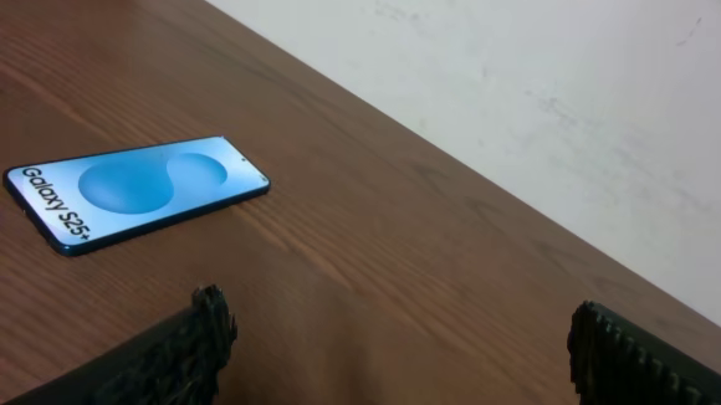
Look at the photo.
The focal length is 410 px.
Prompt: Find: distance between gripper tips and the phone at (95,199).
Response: Measured from the fingertips, the phone is 259 mm away.

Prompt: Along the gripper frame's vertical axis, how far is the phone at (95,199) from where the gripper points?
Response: In the gripper frame, the vertical correction needed to align with the phone at (95,199) is 53 mm down.

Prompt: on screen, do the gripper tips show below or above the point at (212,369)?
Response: In the photo, the gripper tips are above the point at (212,369).

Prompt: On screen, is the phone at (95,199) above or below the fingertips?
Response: In the 2D image, the phone at (95,199) is above the fingertips.

